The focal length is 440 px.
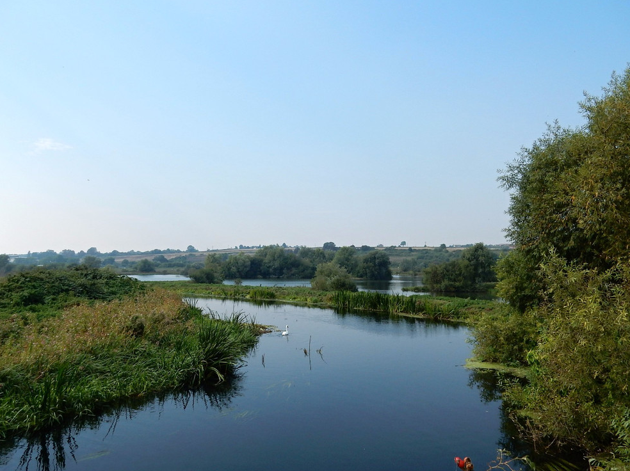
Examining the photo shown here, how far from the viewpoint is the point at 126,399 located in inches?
388

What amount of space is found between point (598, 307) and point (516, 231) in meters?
6.09

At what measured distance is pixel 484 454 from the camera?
750 centimetres

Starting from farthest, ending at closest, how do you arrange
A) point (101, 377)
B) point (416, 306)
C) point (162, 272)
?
point (162, 272) → point (416, 306) → point (101, 377)

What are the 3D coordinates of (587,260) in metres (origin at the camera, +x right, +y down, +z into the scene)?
(6.20, 0.57, 9.97)

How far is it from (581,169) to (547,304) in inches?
131

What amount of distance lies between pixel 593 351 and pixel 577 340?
0.27m

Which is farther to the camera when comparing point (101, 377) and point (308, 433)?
point (101, 377)

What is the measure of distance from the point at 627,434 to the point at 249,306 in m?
26.2

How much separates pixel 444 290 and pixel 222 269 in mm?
36253

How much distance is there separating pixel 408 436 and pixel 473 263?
38975 mm

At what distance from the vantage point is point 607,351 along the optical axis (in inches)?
233

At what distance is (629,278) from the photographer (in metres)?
6.58

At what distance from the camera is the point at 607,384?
6.03 meters

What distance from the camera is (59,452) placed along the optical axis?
729 cm

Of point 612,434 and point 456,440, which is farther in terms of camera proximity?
point 456,440

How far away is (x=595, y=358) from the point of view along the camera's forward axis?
6.09m

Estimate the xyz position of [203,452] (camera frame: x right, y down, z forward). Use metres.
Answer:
(-1.93, 3.75, 7.47)

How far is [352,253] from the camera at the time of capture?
71.7 m

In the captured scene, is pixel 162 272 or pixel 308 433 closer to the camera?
pixel 308 433

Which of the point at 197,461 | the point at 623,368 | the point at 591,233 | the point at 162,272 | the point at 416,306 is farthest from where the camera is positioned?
the point at 162,272

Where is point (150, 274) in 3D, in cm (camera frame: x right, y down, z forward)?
(-2715, 651, 7136)

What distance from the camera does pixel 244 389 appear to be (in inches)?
438
